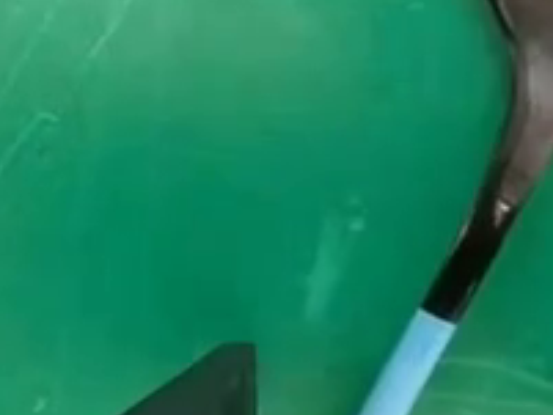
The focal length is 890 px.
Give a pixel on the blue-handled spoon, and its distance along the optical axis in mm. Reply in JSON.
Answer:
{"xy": [548, 133], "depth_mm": 92}

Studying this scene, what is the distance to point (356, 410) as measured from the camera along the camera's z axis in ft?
0.34

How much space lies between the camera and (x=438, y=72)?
0.10m

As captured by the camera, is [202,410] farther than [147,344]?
No

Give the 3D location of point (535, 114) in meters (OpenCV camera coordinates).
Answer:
(0.027, -0.010, 0.092)

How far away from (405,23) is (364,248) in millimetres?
25

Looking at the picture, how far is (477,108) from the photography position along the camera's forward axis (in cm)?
9.5

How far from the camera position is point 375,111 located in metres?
0.10

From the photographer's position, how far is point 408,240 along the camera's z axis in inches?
3.91

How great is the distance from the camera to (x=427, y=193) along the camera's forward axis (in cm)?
9.8

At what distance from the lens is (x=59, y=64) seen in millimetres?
102

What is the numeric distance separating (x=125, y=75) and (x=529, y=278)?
5.0 centimetres

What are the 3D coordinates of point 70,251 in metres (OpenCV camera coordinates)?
(-0.023, 0.005, 0.106)

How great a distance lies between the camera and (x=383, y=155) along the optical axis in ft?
0.32

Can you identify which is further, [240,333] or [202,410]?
[240,333]
